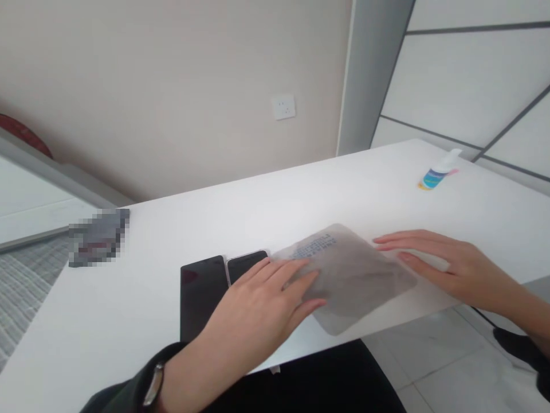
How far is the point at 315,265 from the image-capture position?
10.75 inches

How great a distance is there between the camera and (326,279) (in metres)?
0.257

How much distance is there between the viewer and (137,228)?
0.449m

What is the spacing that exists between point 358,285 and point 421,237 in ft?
0.394

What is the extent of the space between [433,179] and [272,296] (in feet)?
1.239

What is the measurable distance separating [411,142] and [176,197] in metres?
0.633

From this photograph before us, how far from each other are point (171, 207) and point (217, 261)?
237mm

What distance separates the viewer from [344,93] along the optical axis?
0.677m

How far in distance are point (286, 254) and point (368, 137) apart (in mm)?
741

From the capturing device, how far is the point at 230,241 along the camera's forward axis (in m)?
0.400

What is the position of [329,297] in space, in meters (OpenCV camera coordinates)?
(0.075, 0.166, 0.240)

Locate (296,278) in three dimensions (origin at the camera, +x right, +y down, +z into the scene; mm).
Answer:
(26, 111, 207)

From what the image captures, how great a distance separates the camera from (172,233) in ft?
1.431

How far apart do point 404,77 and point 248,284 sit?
0.797m

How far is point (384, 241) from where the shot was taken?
0.236 metres

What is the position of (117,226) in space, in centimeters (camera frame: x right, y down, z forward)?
(-35.2, 6.0, 43.9)

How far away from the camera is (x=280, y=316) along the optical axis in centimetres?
16.8

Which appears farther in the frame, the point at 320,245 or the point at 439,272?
the point at 320,245

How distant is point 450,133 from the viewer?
1.534ft
